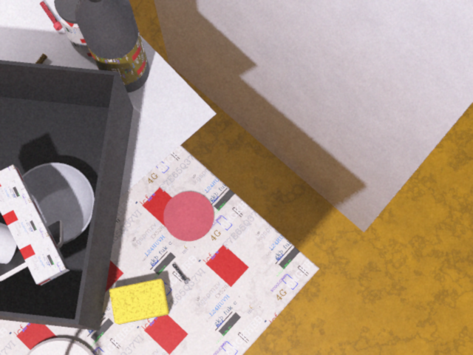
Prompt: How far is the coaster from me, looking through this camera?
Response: 1.34 m.

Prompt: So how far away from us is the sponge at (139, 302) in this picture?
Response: 1.28 m.

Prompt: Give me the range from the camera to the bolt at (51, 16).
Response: 1.43 m.

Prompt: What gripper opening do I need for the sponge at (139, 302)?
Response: 0.06 m.

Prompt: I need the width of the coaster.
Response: 0.09 m.

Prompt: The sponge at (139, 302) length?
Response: 0.09 m.

